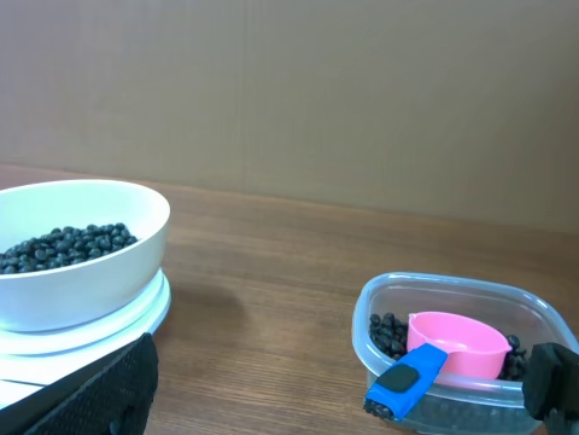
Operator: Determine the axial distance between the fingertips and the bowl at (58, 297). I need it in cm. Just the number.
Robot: 14.1
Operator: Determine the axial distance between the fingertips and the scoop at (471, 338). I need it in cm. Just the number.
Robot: 17.3
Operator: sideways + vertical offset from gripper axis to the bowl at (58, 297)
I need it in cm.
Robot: left by 19.6, down by 8.6
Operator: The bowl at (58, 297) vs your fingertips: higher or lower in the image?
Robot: higher
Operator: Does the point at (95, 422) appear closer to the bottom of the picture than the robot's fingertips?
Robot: yes
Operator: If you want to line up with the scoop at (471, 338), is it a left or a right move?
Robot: right
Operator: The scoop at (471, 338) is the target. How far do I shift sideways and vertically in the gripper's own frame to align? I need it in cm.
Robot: right by 9.7, down by 14.7
